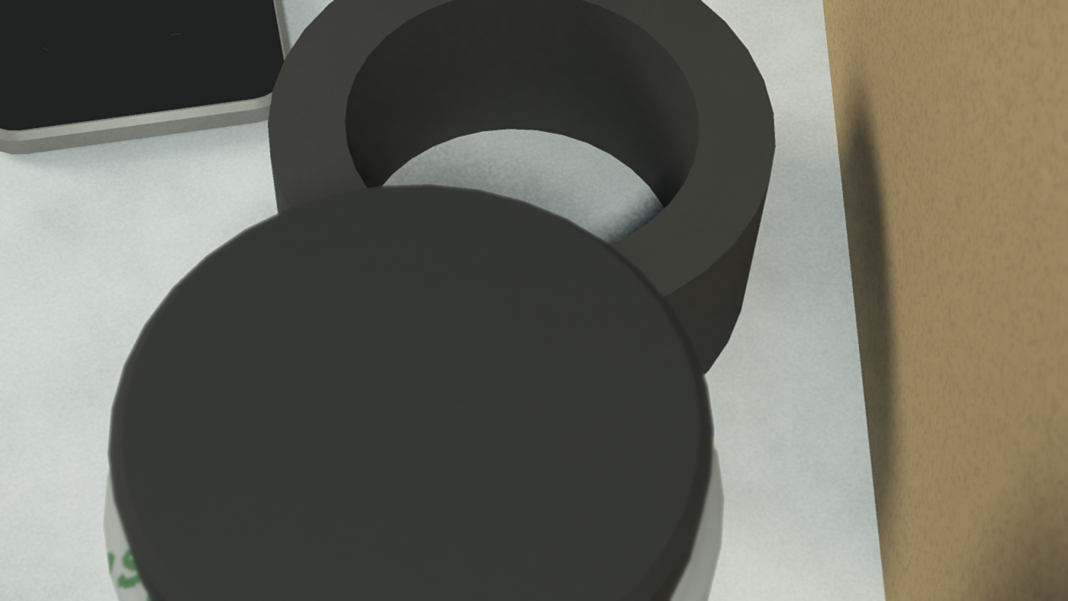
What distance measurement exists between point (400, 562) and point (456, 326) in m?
0.036

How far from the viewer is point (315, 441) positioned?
0.758 feet

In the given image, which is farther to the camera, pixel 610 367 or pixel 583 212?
pixel 583 212

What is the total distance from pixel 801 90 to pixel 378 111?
4.45 inches

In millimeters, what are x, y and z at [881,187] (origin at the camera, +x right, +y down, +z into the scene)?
(76, -25, 397)

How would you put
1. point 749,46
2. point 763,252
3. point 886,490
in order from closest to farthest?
point 886,490 → point 763,252 → point 749,46

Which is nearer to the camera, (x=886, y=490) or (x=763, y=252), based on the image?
(x=886, y=490)

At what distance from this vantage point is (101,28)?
1.492 feet

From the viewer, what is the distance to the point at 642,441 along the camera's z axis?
0.233 metres

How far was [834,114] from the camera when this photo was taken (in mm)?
457

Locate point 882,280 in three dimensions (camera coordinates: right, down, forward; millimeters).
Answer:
(75, -4, 393)

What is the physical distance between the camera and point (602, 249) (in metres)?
0.250

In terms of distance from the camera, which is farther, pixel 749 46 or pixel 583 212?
pixel 749 46

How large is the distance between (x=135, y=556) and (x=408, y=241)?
0.188 ft

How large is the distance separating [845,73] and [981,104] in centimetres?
13.0

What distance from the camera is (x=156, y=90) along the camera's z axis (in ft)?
1.456

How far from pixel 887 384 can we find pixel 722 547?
49 millimetres

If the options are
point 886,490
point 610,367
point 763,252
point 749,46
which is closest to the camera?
point 610,367

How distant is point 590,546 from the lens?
224 mm

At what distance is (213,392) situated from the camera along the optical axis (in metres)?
0.235

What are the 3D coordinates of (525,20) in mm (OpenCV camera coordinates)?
(-2, -65, 420)

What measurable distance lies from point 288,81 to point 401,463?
0.181 m

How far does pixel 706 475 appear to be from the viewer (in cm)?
23.2
